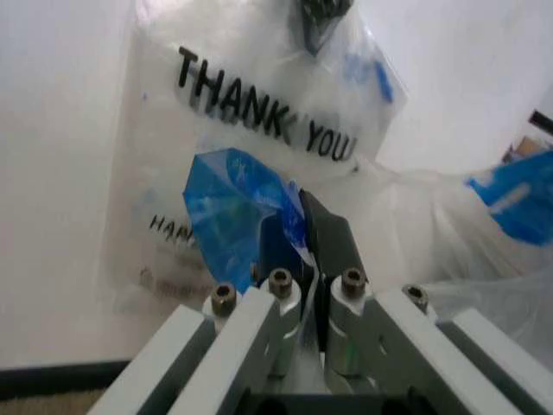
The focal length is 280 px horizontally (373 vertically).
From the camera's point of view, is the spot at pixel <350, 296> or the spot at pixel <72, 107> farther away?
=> spot at pixel <72, 107>
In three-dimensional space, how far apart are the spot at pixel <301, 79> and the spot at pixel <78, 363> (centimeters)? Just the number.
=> 47.0
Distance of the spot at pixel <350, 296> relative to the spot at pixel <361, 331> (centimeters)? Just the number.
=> 0.9
